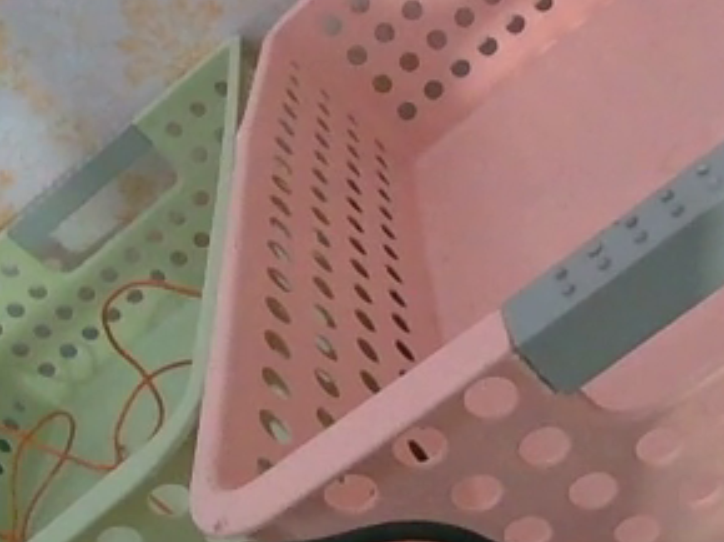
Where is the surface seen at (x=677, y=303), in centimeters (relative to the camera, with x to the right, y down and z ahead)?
(4.5, 0.5, 13.4)

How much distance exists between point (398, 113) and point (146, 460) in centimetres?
24.5

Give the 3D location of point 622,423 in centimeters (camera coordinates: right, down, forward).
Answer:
(4.3, 2.5, 15.8)

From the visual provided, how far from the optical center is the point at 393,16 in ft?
1.309

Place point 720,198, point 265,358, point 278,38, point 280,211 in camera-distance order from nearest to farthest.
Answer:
point 720,198, point 265,358, point 280,211, point 278,38

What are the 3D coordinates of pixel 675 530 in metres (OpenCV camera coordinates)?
(0.059, 0.049, 0.177)

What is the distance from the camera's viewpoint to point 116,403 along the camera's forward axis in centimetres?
46.7

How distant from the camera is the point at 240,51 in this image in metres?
0.418

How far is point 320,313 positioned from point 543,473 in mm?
106

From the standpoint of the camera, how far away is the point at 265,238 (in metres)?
0.262

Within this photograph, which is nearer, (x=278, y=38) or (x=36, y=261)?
(x=278, y=38)

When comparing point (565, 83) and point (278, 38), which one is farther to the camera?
point (278, 38)

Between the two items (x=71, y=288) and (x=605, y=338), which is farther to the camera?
(x=71, y=288)

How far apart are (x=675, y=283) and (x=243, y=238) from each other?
0.141 meters

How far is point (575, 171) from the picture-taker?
32.3 cm

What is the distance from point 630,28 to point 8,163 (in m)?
0.306

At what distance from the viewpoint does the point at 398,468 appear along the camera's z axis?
0.505 ft

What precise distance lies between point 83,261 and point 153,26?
0.115m

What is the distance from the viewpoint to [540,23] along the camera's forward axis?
39.8cm

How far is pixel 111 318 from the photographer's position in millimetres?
500

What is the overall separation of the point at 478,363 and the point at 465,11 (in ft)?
0.932

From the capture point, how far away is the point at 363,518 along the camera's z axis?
16.4 cm

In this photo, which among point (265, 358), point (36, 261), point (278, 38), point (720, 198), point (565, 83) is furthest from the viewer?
point (36, 261)
